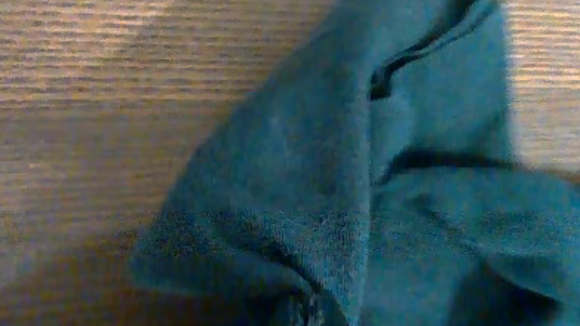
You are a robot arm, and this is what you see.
- Say whether the surface at (x=152, y=166) sits closer to the lens than the surface at (x=554, y=188) does. Return JSON.
- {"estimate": true}
- What is the true 3D distance from the surface at (x=344, y=100) to the surface at (x=181, y=169) in mm? Return JSON.
- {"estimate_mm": 48}
- Now find how far the surface at (x=554, y=188) is from the surface at (x=487, y=276). (Unit: mm) Return JSON.
- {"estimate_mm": 36}
- How far into the scene is the surface at (x=273, y=191), counting from the camera in mm? Return JSON.
- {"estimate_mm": 130}
- How far off is the surface at (x=152, y=166) from the surface at (x=150, y=223) in mm? Return JSON.
- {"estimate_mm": 15}
- camera to the surface at (x=487, y=276) distance pls
(Unit: mm) Return JSON.
- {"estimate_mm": 148}
